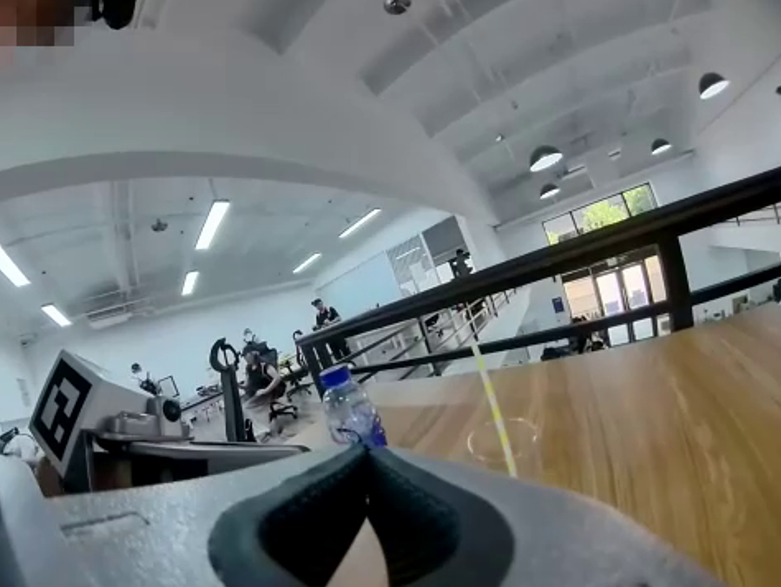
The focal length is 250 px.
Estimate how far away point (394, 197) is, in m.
2.79
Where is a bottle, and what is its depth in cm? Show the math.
Position in the image: (351, 419)
Opposite edges: (324, 416), (372, 402)
Size in pixels = √((372 - 324)² + (416 - 402)²) = 50 px
True size ≈ 6.4 cm
Distance from the camera = focal length · true size / size in pixels = 250 · 6.4 / 50 = 32.0 cm
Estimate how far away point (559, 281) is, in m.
5.83
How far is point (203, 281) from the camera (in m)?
5.32
